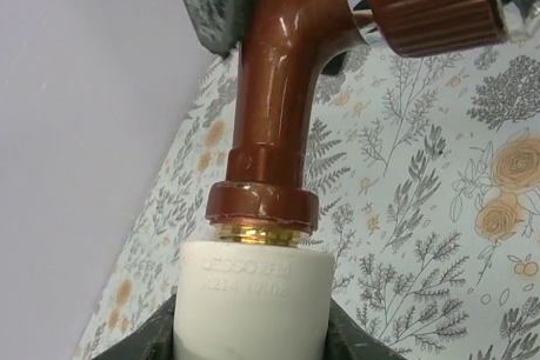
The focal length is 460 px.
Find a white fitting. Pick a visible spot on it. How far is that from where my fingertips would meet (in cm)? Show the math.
Where the fingertips would meet: at (253, 305), depth: about 14.9 cm
White fitting: at (251, 308), depth: about 9.6 cm
Ahead = object depth - fingertip depth = 9.6 - 14.9 = -5.3 cm
Right of the fingertips: about 0.0 cm
Down from the fingertips: about -0.6 cm
Distance = sqrt(ahead^2 + right^2 + down^2) = sqrt((-5.3)^2 + 0.0^2 + (-0.6)^2) = 5.3 cm
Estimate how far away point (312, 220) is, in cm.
10.8
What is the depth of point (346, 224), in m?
0.402
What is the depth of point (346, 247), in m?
0.393
